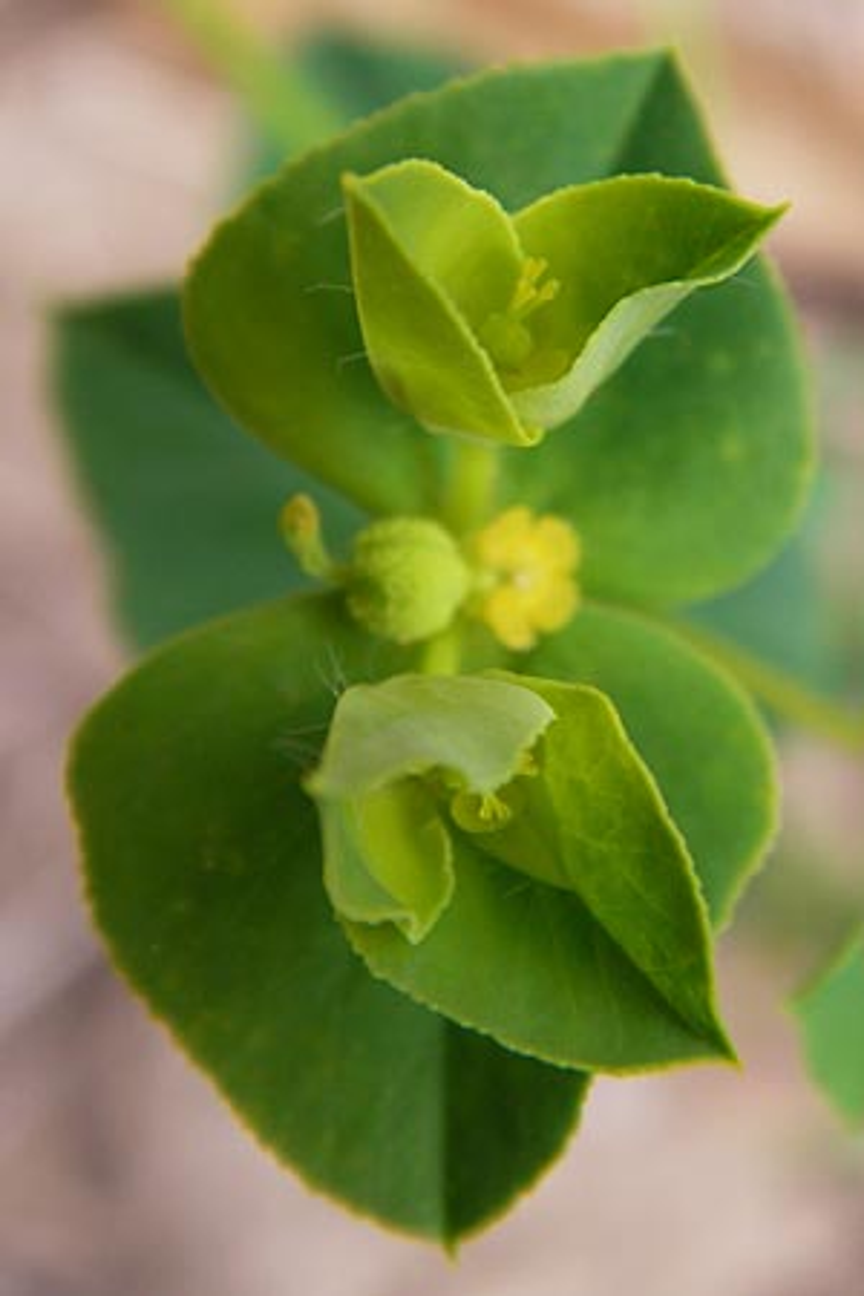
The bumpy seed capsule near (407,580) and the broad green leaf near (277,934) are 0.8 centimeters apart.
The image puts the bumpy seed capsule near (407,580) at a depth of 6.5 centimeters.
